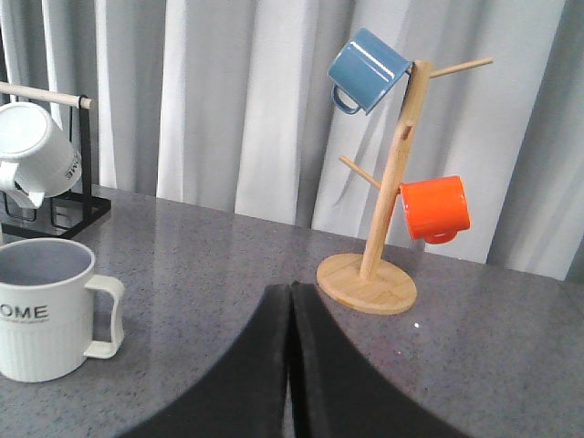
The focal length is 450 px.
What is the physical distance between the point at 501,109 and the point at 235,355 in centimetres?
63.2

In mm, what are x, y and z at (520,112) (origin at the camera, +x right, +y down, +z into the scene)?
(310, -128, 606)

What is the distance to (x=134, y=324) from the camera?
463 millimetres

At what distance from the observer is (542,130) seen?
0.64 meters

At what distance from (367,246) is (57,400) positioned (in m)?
0.37

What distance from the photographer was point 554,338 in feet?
1.80

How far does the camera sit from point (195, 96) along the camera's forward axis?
0.69 meters

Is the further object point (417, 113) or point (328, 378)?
point (417, 113)

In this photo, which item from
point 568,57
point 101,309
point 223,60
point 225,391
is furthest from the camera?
point 223,60

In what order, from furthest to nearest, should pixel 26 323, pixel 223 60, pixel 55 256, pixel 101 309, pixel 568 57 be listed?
pixel 223 60, pixel 568 57, pixel 101 309, pixel 55 256, pixel 26 323

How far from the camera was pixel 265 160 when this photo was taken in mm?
719

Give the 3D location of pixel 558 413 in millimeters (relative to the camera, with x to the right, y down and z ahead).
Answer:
(260, 198, 435)

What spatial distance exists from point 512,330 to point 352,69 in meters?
0.37

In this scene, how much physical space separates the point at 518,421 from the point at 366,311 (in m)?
0.18

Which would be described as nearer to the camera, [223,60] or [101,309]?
[101,309]

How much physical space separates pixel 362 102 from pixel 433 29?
0.20 metres

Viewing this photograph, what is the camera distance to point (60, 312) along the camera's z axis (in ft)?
1.16

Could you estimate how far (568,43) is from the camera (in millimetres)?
596

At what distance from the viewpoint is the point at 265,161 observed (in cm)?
72.0

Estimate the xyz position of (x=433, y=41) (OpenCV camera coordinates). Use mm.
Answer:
(198, -228, 619)

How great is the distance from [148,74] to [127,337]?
44.4 cm

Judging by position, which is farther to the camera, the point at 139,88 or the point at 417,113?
the point at 139,88

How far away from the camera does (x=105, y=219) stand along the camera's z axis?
662 millimetres
